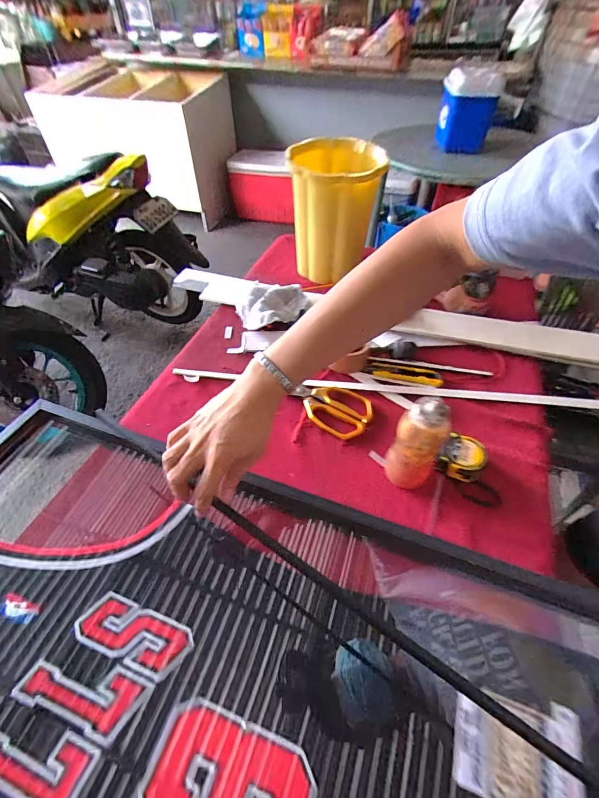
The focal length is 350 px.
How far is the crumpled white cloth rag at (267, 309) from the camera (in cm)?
76.8
